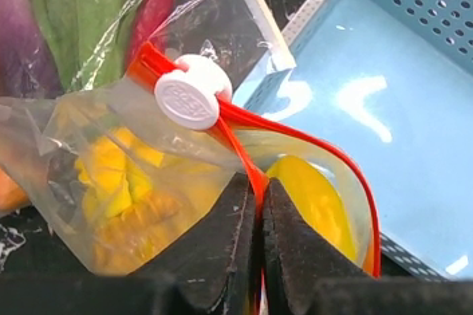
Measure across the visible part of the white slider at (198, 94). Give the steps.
True size ≈ 1.3 cm
Endpoints: (167, 73), (219, 108)
Size in the image = √((219 − 167)² + (108 − 73)²) = 63 px
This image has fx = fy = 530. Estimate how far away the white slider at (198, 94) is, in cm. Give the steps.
Depth = focal length × true size / size in the image = 530 × 1.3 / 63 = 10.9 cm
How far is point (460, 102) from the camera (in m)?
0.483
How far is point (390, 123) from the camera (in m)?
0.465
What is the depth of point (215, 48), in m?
0.390
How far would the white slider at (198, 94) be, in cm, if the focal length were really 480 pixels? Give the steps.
Depth = focal length × true size / size in the image = 480 × 1.3 / 63 = 9.9 cm
